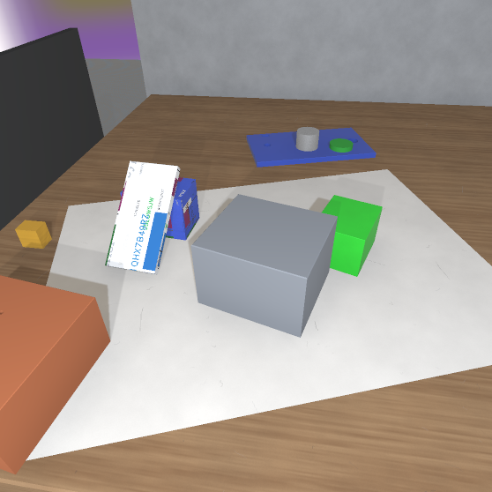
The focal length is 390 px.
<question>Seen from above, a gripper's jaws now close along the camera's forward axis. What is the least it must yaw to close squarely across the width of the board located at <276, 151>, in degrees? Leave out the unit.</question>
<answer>9</answer>
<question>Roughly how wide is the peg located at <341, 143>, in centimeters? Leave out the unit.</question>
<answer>3.9</answer>
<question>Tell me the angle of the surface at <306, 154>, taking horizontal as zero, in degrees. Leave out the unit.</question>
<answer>5</answer>
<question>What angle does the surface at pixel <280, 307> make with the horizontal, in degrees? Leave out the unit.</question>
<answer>90</answer>
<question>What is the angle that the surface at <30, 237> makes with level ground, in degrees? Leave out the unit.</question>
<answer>90</answer>
